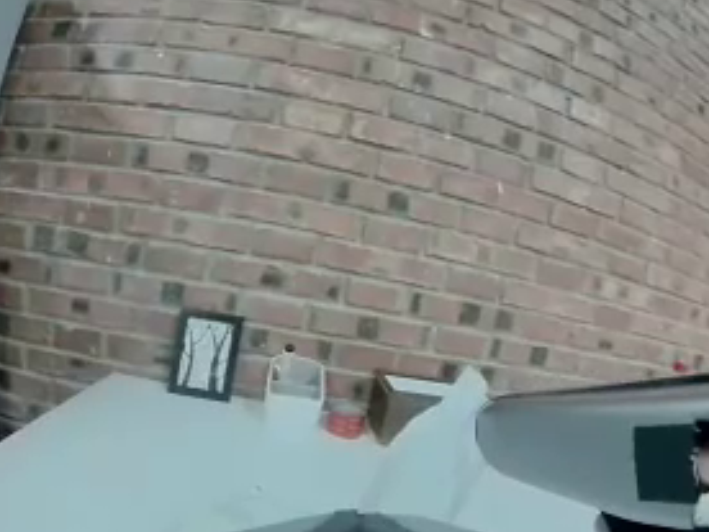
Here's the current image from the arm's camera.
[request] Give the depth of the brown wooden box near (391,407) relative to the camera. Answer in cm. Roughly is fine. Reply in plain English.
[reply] Depth: 60 centimeters.
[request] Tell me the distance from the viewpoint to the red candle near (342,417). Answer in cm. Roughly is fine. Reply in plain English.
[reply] The depth is 62 centimeters.
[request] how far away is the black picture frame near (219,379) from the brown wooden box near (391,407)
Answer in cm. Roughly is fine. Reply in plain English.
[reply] Looks like 30 centimeters.
